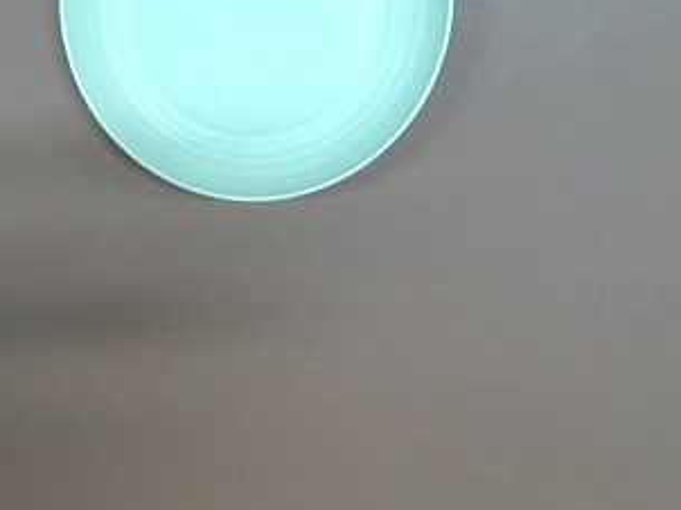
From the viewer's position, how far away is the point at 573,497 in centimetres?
61.7

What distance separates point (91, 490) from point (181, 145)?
0.255 meters

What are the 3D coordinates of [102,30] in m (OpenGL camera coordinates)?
(-0.142, 0.134, -0.508)

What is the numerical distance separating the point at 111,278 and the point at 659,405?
1.210 feet

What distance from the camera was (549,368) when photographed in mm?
592

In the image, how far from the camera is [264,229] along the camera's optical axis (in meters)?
0.556

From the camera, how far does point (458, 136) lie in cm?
55.0

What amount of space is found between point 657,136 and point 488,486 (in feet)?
0.827

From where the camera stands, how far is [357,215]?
0.558 m

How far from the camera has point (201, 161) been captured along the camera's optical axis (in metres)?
0.529

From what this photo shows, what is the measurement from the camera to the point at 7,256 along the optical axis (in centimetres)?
54.9

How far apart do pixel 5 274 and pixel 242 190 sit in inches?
6.69

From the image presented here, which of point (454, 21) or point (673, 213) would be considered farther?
point (673, 213)

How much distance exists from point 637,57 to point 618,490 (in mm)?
286

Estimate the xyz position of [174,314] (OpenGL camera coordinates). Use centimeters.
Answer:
(-11.0, -4.0, -56.7)

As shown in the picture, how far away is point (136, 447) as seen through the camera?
23.16 inches

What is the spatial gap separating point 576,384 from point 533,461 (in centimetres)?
6.1

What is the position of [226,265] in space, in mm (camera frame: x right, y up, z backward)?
(-75, -7, -561)

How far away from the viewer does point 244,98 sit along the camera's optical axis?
0.530m

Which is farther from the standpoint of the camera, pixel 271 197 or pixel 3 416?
pixel 3 416
